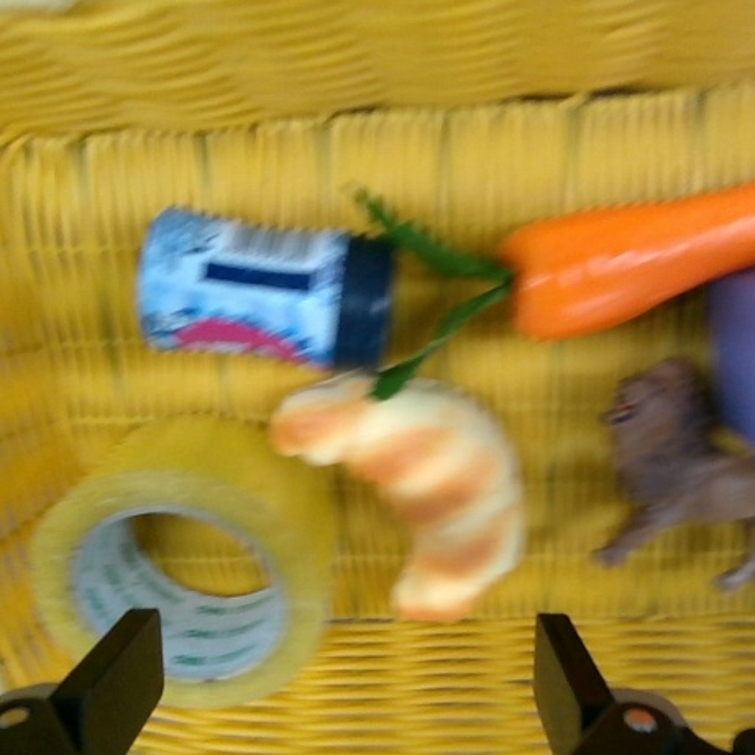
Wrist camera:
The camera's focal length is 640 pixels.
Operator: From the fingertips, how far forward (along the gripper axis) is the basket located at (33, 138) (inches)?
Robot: 3.3 inches
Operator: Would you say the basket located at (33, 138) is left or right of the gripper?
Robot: left
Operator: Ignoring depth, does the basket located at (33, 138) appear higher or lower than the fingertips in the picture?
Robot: higher
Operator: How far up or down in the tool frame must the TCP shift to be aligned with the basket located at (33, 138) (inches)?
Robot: up 5.7 inches
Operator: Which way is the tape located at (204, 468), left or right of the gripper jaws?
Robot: left
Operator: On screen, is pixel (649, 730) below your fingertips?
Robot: yes
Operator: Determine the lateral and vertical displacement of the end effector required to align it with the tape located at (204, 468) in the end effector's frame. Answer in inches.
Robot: left 2.2 inches and up 1.1 inches
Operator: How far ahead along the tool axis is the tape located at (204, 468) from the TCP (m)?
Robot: 0.065 metres
